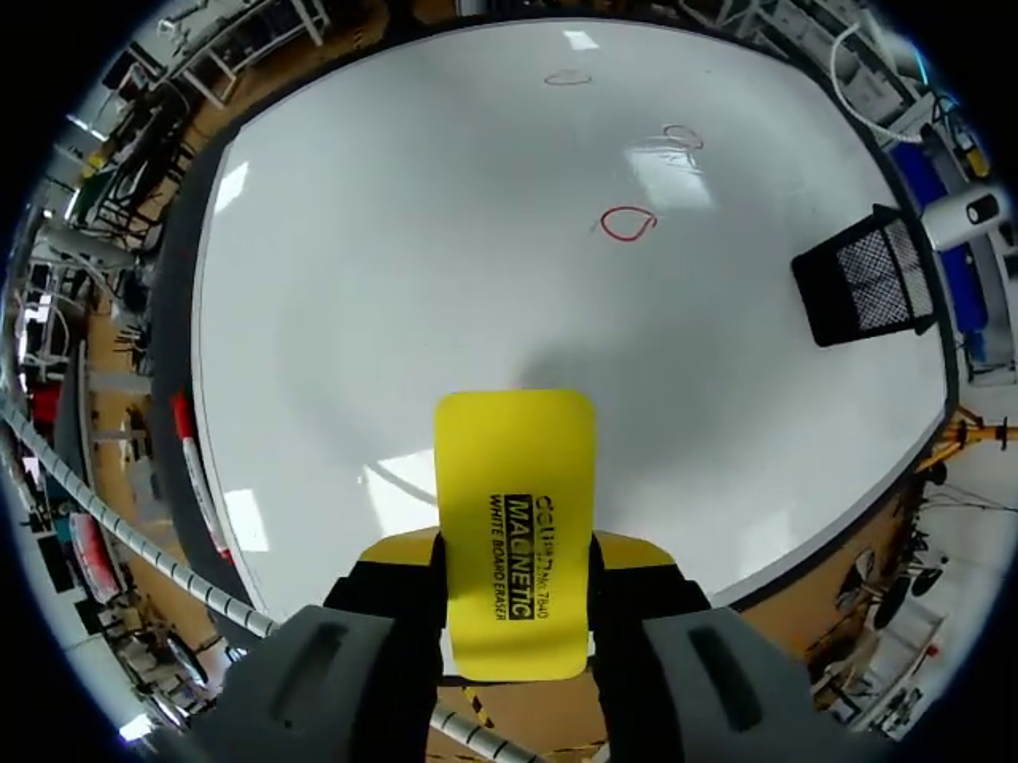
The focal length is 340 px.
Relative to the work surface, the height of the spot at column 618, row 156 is 0.0 inches.
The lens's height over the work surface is 7.1 inches.
